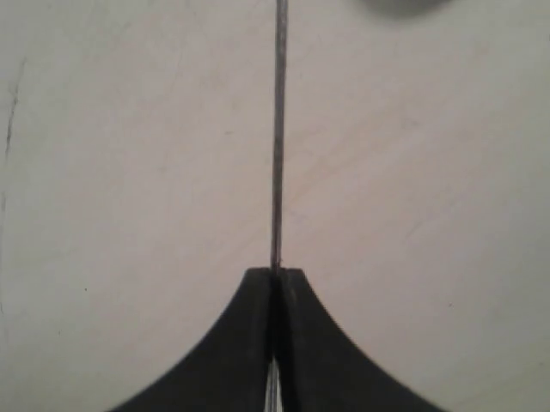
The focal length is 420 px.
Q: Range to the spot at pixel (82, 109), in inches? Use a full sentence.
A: From the viewpoint of this photo, the spot at pixel (82, 109) is 10.3 in away.
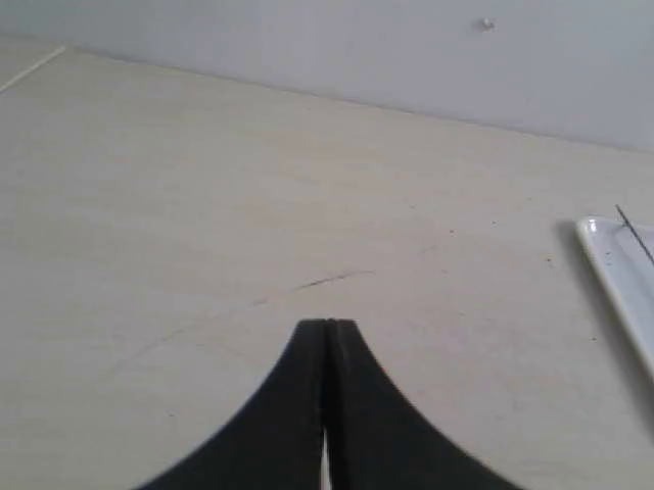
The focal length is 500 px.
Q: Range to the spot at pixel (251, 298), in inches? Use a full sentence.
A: From the viewpoint of this photo, the spot at pixel (251, 298) is 13.7 in away.
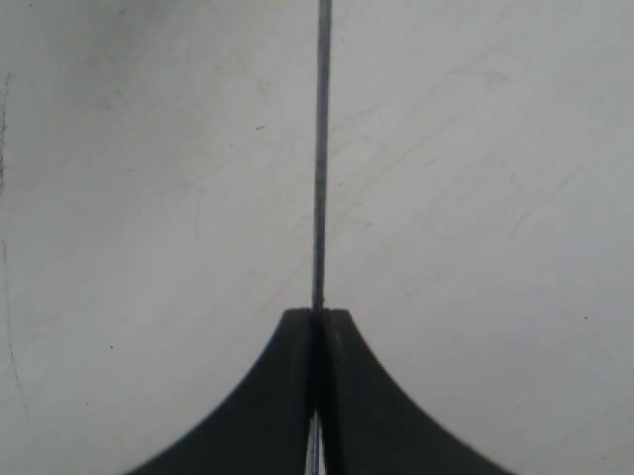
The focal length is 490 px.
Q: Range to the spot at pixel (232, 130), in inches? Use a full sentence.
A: From the viewpoint of this photo, the spot at pixel (232, 130) is 8.8 in away.
